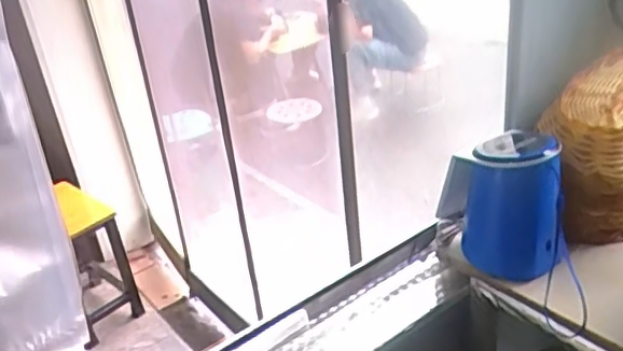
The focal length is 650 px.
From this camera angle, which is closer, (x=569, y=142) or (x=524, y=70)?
(x=569, y=142)

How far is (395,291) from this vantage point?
1.974ft

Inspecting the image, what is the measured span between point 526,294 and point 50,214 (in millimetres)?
409

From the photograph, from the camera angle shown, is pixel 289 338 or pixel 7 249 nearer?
pixel 7 249

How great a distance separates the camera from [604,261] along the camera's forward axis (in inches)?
23.03

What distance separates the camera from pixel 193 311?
210.5cm

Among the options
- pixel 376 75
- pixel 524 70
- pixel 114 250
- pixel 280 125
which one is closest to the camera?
pixel 524 70

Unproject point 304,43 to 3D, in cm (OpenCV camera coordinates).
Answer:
(-3.0, -57.0, 279.2)

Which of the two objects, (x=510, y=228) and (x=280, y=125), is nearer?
(x=510, y=228)

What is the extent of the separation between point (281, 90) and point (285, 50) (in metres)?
0.19

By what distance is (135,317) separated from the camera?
2059 millimetres

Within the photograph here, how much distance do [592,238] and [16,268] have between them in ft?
1.61

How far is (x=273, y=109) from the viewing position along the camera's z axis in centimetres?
280.1

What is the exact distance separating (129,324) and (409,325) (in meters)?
1.65

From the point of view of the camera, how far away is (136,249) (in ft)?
7.99

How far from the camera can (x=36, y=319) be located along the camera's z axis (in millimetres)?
281

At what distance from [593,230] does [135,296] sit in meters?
1.77

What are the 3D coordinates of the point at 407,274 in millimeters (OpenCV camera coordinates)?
(92, 94, 618)

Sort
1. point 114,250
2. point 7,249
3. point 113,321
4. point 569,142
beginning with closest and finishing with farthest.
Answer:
1. point 7,249
2. point 569,142
3. point 113,321
4. point 114,250

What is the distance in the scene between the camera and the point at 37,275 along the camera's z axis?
28.2 cm

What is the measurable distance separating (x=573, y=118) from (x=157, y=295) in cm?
179.2

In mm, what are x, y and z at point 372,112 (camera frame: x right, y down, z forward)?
(266, -275, 2827)

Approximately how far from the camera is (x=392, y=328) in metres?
0.57
